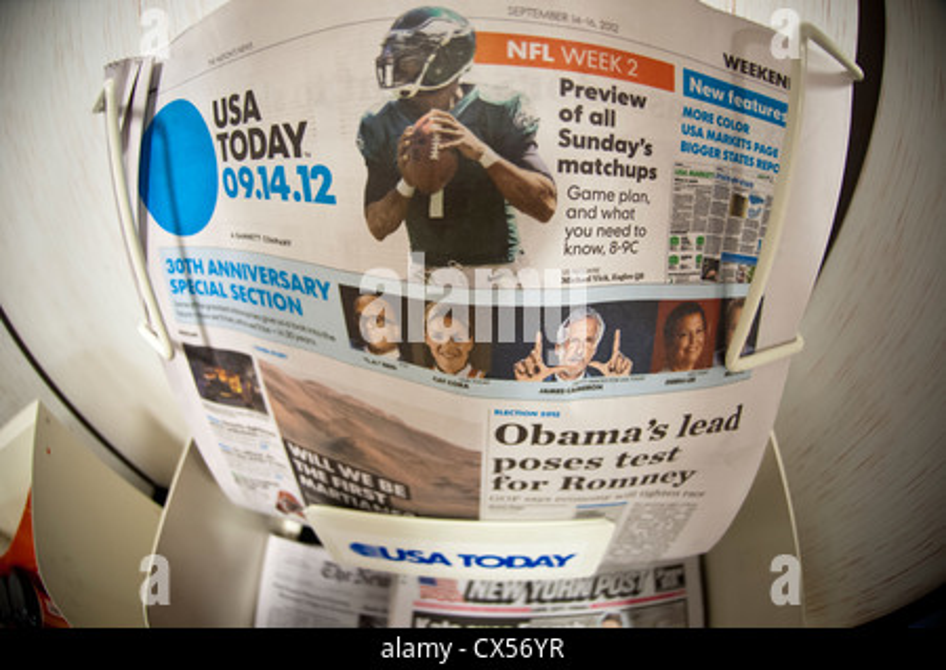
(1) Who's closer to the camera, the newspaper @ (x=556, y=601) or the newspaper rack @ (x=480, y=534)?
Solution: the newspaper rack
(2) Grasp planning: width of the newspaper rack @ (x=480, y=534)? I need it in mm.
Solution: 295 millimetres
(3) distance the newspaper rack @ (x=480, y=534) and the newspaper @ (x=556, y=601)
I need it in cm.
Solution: 10.8 centimetres
